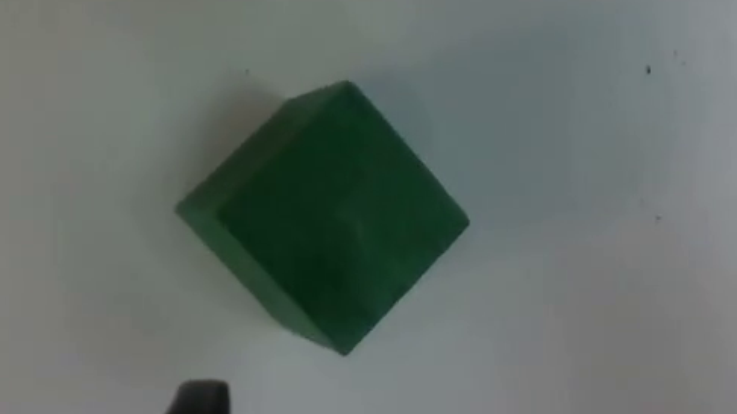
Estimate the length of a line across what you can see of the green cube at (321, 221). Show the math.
Real size ~ 5.7 cm
Edges: (250, 290), (404, 143)
Apparent size = sqrt((404 - 250)**2 + (290 - 143)**2) = 213 px
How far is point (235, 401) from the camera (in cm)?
26.5
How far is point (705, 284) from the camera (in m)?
0.313
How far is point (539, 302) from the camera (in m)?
0.295
